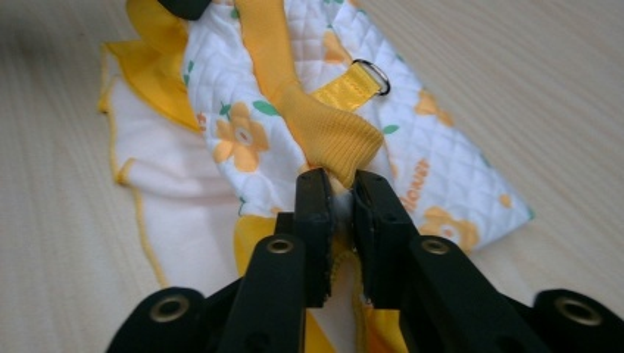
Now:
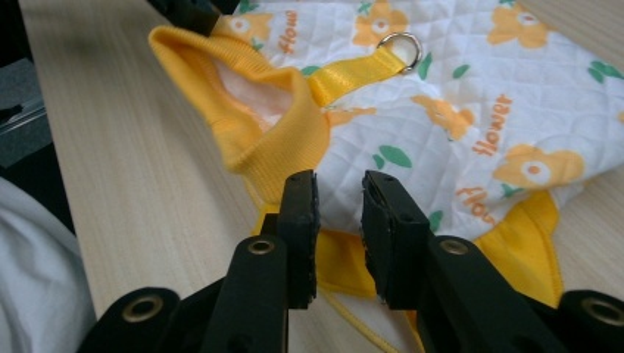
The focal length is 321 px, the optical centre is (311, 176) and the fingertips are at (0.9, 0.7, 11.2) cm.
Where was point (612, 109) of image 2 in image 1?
[496, 191]
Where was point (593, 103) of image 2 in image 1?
[484, 183]
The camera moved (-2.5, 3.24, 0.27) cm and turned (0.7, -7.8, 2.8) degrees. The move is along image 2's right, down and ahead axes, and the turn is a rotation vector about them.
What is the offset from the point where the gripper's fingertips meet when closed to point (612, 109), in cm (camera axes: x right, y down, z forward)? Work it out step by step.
In image 1: (496, 191)
Lens distortion: small
Corrected for the turn = (496, 191) rotated by (-0.7, 7.8, -2.8) degrees = (560, 185)
Disparity in y = 185 - 109 = 76 px
Pixels from centre = 185 - 176 = 9 px
Depth = (focal length * move down - pixels from centre * move ahead) / disparity = (321 * 3.24 - 9 * 0.27) / 76 = (1040.04 - 2.43) / 76 = 1037.61 / 76 = 13.7 cm
Right of the camera: about 13.0 cm
Down from the camera: about -2.9 cm
Offset = (right, down, depth) - fingertips = (13.0, -2.9, 13.7) - (0.9, 0.7, 11.2) = (12.1, -3.6, 2.5) cm
Is that point where the fingertips would close? no
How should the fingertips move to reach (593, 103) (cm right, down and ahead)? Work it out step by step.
In image 1: (484, 183)
Lens distortion: small
Corrected for the turn = (484, 183) rotated by (-0.7, 7.8, -2.8) degrees = (546, 177)
Disparity in y = 177 - 103 = 74 px
Pixels from centre = 177 - 176 = 1 px
Depth = (focal length * move down - pixels from centre * move ahead) / disparity = (321 * 3.24 - 1 * 0.27) / 74 = (1040.04 - 0.27) / 74 = 1039.77 / 74 = 14.1 cm
Right of the camera = (x - centre x) * depth / focal length = (593 - 311) * 14.1 / 321 = 12.4 cm
Down from the camera = (y - centre y) * depth / focal length = (103 - 176) * 14.1 / 321 = -3.2 cm
Offset = (right, down, depth) - fingertips = (12.4, -3.2, 14.1) - (0.9, 0.7, 11.2) = (11.5, -3.9, 2.9) cm
Is that point where the fingertips would close? no
